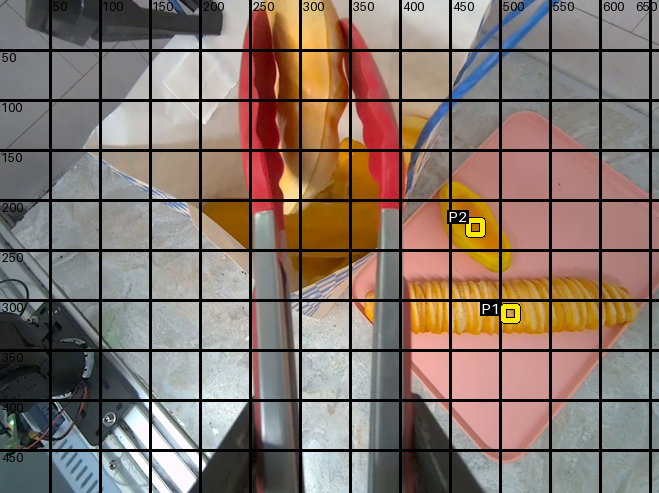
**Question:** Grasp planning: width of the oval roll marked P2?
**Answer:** Approx. 6.2cm.

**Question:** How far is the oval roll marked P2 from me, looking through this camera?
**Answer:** Approx. 40.3cm.

